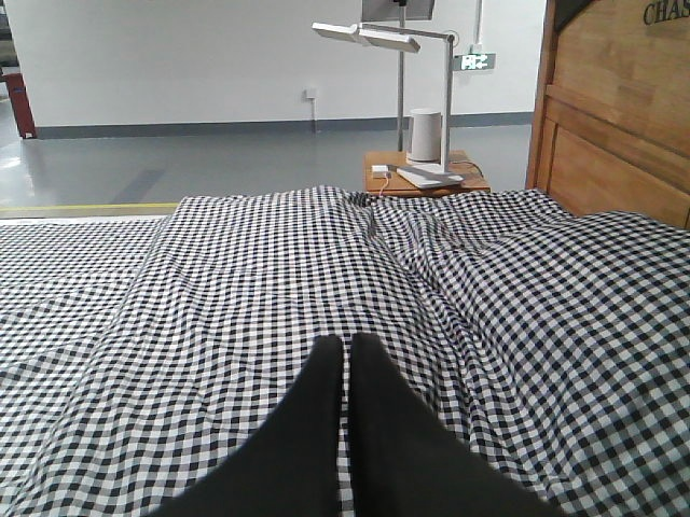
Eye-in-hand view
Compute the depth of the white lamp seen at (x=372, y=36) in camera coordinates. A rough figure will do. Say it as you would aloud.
Fifty-eight inches.
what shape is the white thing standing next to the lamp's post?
it's roughly a cylinder.
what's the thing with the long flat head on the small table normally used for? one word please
lighting
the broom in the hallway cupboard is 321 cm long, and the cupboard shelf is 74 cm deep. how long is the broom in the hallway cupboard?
the broom is 321 cm long.
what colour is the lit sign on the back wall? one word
green
